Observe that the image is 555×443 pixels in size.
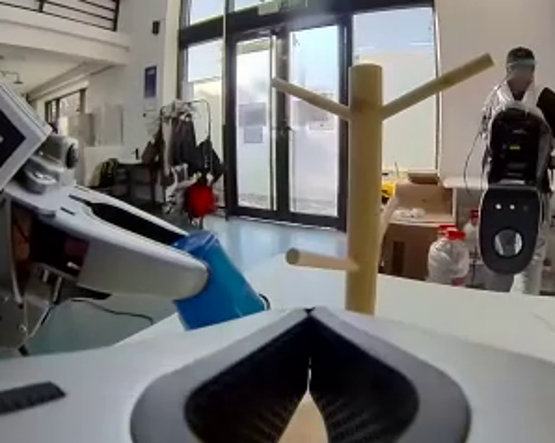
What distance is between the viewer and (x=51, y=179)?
5.96 inches

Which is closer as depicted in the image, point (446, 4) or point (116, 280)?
point (116, 280)

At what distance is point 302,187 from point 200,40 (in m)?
2.54

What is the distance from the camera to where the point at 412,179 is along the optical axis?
7.012ft

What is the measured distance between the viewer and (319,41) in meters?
2.68

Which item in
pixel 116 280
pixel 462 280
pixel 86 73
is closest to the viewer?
pixel 116 280

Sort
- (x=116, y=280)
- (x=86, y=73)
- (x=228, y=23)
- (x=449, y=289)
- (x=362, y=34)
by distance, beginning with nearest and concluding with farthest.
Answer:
(x=116, y=280)
(x=449, y=289)
(x=362, y=34)
(x=228, y=23)
(x=86, y=73)

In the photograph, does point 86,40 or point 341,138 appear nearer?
point 341,138

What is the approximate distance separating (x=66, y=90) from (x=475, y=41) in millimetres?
7208

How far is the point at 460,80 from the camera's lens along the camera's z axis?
4.48 inches

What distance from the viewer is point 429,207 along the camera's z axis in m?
2.02

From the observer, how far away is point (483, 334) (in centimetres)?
37.4

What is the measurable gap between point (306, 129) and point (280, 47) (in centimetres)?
105.5

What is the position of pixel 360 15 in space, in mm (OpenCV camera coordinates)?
(859, -2181, 2407)

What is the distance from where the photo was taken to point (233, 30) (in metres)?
3.13

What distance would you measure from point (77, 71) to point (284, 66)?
429.8cm

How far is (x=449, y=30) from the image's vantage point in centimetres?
185.3

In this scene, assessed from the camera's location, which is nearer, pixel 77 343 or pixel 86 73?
pixel 77 343

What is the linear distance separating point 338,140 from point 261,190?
1192 millimetres

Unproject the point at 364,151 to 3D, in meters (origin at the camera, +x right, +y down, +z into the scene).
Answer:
(0.050, -0.039, 0.154)

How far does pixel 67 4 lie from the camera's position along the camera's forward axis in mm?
2976

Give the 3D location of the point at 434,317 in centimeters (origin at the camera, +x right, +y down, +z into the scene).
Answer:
(26.1, 17.3, 43.9)

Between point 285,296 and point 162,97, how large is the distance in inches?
157.74
